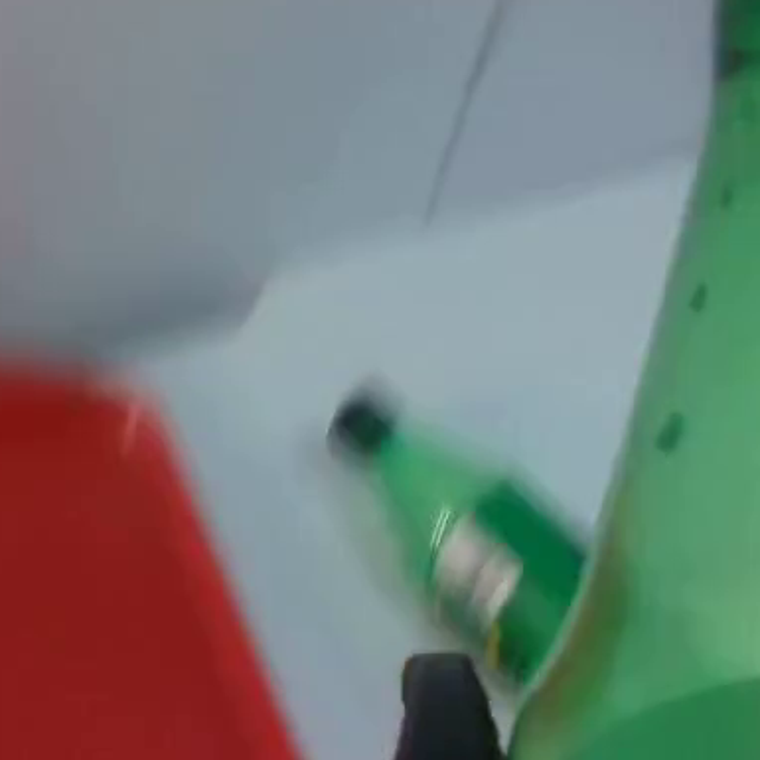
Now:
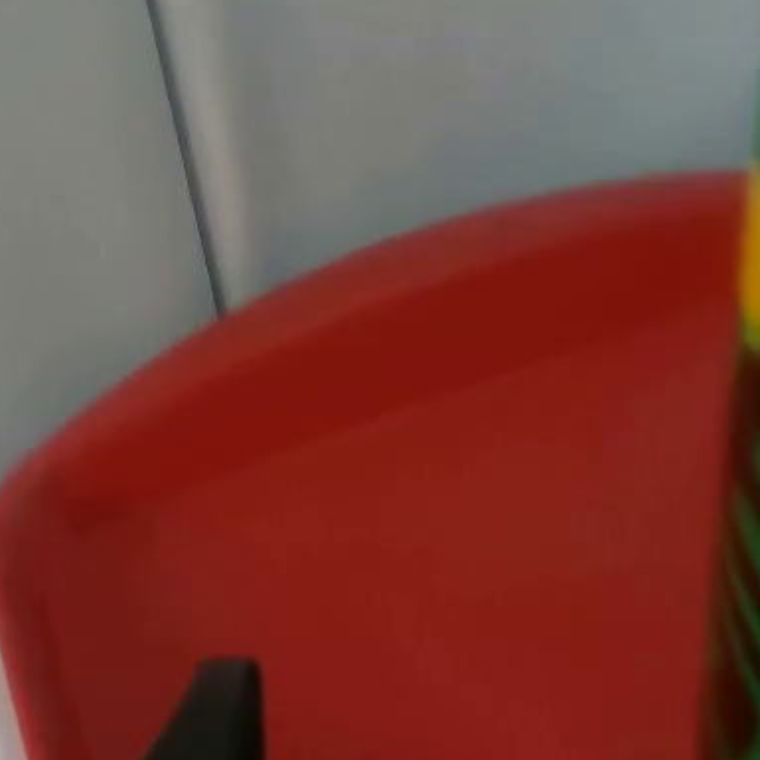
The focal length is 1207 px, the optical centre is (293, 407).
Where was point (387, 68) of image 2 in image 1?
out of view
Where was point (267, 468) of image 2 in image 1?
out of view
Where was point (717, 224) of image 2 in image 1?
[24, 391]
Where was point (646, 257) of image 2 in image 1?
out of view
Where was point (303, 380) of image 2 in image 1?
out of view
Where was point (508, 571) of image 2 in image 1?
out of view
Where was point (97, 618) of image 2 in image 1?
out of view
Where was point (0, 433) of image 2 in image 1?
out of view
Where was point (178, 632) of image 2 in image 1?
out of view
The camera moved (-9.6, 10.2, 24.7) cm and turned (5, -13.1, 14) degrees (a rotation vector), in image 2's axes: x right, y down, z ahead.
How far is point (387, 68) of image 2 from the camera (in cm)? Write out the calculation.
In image 1: out of view, so can't triangulate
Depth ≈ 30.1 cm
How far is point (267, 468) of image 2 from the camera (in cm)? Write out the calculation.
In image 1: out of view, so can't triangulate
Depth ≈ 27.8 cm
